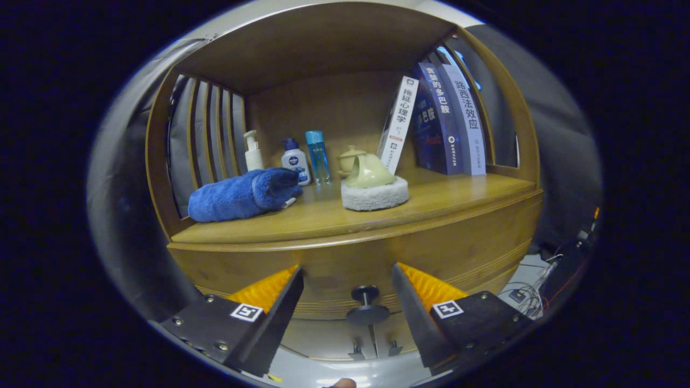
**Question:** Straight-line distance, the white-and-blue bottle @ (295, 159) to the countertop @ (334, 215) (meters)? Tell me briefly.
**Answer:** Around 0.284 m.

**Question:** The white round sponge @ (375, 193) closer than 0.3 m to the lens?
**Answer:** yes

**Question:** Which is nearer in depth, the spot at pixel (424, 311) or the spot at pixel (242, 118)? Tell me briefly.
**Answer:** The spot at pixel (424, 311) is closest.

